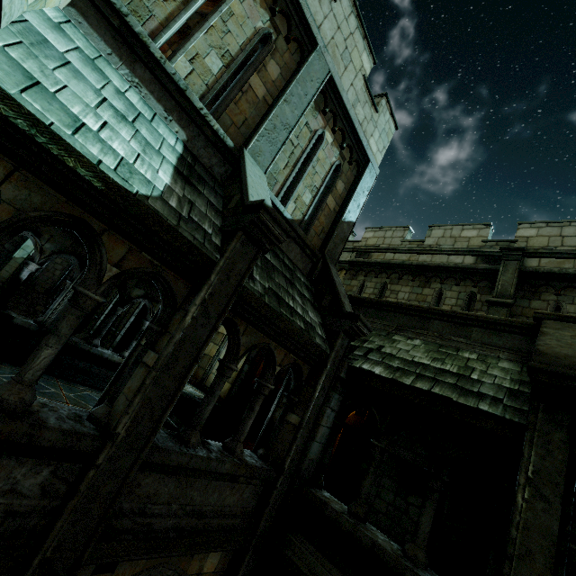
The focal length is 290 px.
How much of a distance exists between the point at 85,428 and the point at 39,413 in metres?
0.46

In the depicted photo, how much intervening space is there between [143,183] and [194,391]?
35.6 feet

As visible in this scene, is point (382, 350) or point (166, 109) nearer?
point (166, 109)

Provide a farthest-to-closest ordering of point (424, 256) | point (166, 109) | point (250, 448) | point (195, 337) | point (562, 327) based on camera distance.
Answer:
point (424, 256), point (250, 448), point (562, 327), point (166, 109), point (195, 337)

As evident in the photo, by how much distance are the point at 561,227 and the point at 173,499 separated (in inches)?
501

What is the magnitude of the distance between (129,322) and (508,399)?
1272cm

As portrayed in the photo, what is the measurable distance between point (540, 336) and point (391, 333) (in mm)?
2786

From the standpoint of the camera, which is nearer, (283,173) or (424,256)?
(283,173)

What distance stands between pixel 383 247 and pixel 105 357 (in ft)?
36.8

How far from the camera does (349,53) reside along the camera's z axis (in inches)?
287

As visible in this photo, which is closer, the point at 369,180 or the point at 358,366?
the point at 358,366

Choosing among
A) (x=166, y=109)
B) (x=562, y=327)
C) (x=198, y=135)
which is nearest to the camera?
(x=166, y=109)

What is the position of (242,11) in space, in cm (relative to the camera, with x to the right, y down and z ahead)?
(-83, -507, 527)

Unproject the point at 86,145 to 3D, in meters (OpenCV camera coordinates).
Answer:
(-1.90, -1.35, 2.72)

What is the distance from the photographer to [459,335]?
6555 mm

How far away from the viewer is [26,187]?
8.60ft

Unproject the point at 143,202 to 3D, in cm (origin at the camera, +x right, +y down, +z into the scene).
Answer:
(-155, -92, 310)

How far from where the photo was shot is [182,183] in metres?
3.94

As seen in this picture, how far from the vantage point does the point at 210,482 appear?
14.2ft

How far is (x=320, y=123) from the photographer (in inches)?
281

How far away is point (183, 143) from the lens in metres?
4.57

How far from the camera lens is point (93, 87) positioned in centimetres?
322

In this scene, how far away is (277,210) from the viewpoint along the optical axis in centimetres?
624
